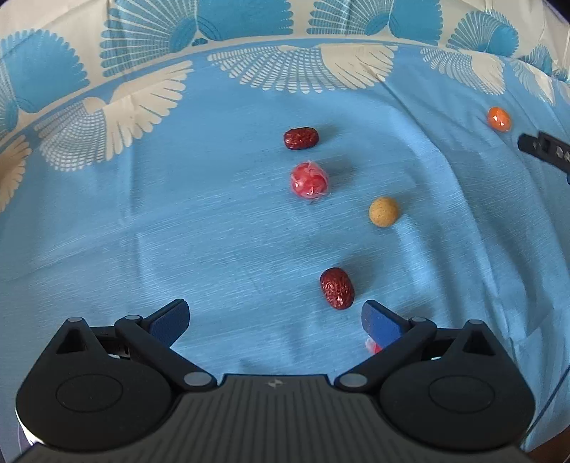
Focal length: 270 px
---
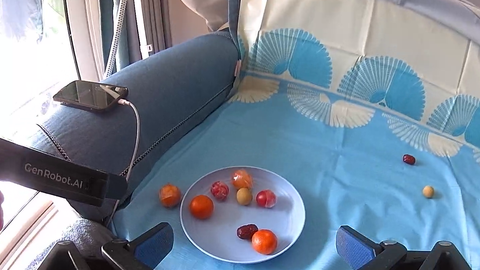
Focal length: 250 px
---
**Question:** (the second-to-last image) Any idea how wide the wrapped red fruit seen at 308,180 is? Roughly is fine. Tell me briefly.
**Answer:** Somewhere near 3 cm.

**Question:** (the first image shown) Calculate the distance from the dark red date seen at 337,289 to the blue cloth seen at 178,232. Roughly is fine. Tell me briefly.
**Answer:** Roughly 14 cm in a straight line.

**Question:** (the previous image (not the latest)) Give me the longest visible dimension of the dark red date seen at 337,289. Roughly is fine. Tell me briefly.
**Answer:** About 3 cm, I think.

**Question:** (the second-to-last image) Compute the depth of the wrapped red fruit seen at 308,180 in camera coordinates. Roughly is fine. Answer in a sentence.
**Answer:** I'd say 20 cm.

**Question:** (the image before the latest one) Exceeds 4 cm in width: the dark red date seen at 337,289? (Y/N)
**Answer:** N

